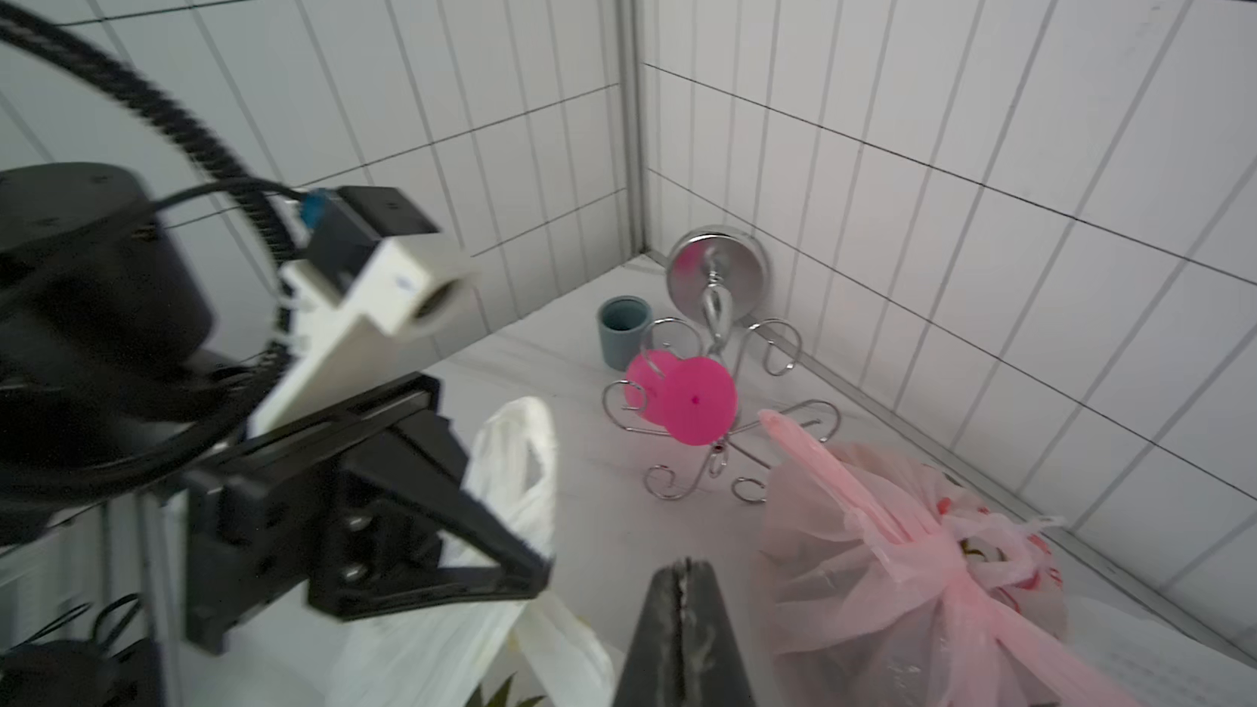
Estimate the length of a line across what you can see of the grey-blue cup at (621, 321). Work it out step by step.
Real span ≈ 9.7 cm
Opposite edges: (605, 363), (632, 296)
Span in the image = √((632 - 605)² + (363 - 296)²) = 72 px
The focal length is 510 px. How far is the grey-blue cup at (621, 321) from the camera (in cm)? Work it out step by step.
Depth = focal length × real span / span in the image = 510 × 9.7 / 72 = 68.7 cm
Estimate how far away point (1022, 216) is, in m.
0.47
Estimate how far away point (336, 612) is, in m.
0.19
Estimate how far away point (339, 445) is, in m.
0.18
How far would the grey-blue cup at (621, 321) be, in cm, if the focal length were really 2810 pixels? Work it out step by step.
Depth = focal length × real span / span in the image = 2810 × 9.7 / 72 = 378.6 cm
